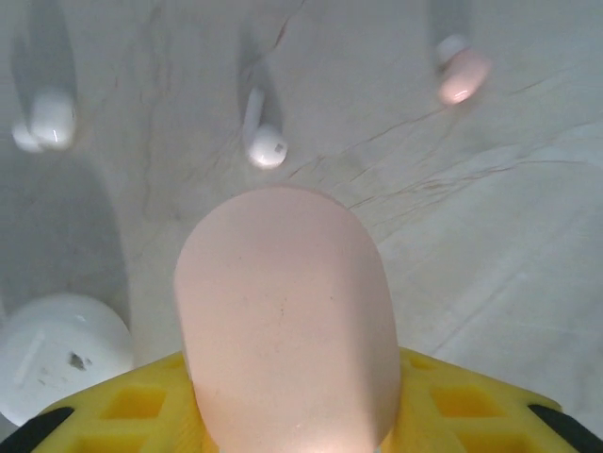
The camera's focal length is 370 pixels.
Input: Taking 9 cm as the threshold, is the spot at (29, 130) beyond it from the camera?
Output: Yes.
Input: From the camera's point of view, is the spot at (124, 102) or the spot at (221, 392) farther away? Tell me briefly.
Output: The spot at (124, 102) is further.
Input: What's the distance between the spot at (29, 130) and the spot at (559, 97)? Tell me briefly.
Output: Straight line: 22.1 cm.
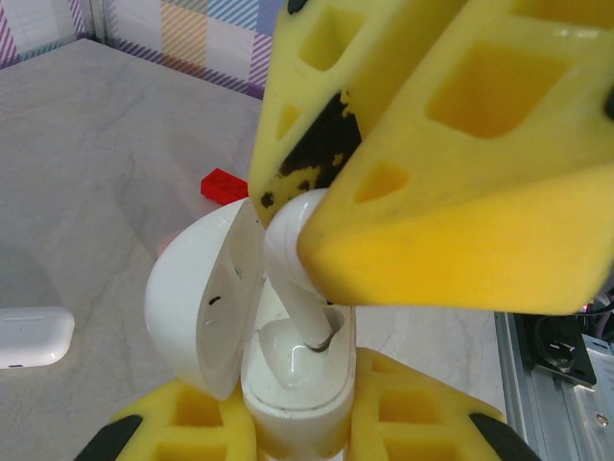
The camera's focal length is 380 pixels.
Input: Taking 9 cm as the threshold, is the spot at (305, 314) beyond it from the camera?
Output: No.
Input: From the camera's point of view, is the spot at (363, 223) or the spot at (444, 332) farther away? Tell me briefly.
Output: The spot at (444, 332) is further.
Input: What's the distance between the spot at (99, 423) and the spot at (184, 125)? Tell me briefly.
Output: Straight line: 39.1 cm.
